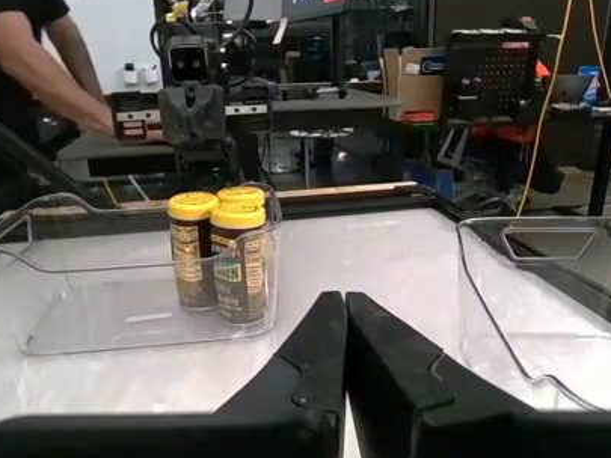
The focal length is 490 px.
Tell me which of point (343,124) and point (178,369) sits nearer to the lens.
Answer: point (178,369)
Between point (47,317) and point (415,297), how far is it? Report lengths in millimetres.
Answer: 356
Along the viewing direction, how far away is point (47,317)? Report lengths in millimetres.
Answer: 443
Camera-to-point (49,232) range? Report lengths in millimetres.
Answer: 714
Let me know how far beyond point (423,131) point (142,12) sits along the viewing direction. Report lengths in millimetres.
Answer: 505
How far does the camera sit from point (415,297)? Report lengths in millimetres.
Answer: 511
